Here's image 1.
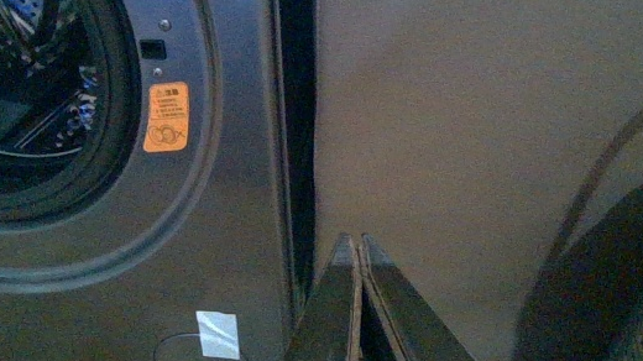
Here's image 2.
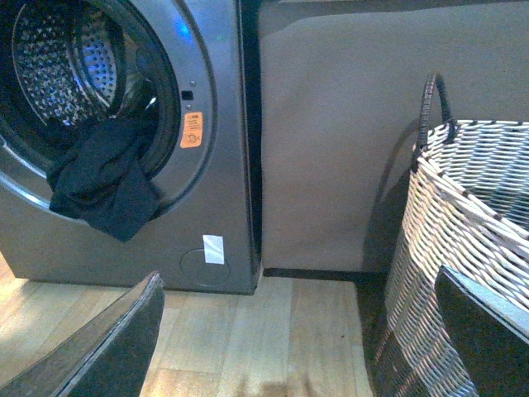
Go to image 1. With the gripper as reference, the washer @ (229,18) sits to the left.
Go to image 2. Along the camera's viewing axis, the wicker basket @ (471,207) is 0.322 m out.
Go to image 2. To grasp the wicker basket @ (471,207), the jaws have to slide right.
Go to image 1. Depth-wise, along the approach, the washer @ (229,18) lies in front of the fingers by 0.242 m.
